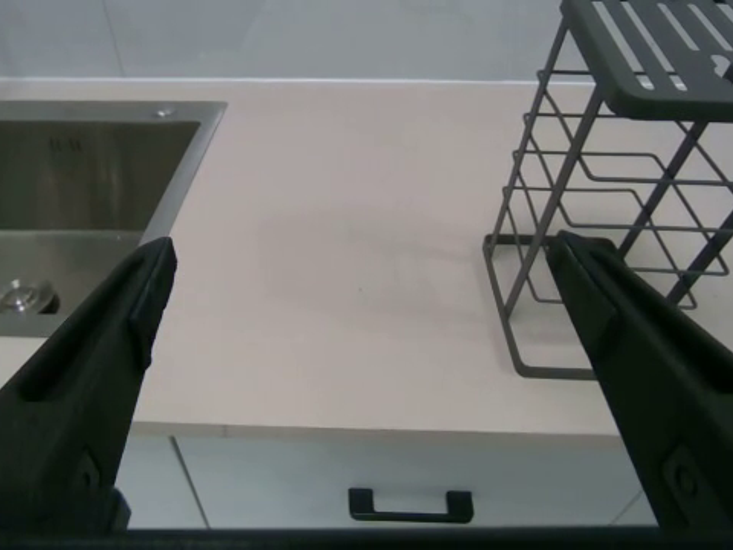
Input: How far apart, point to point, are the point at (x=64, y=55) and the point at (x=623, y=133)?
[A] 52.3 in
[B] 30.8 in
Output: B
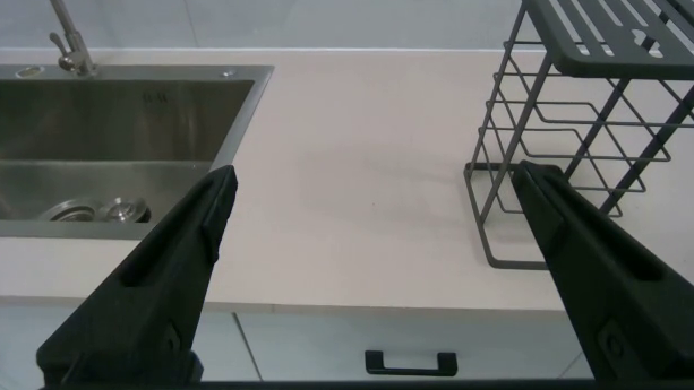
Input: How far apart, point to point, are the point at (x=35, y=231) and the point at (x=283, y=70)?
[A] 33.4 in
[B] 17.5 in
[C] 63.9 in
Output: B
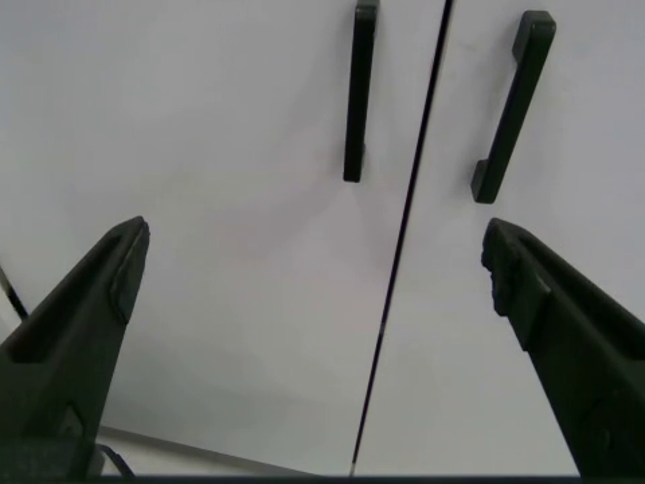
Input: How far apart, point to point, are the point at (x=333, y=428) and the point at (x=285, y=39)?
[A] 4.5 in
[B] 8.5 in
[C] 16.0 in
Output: C
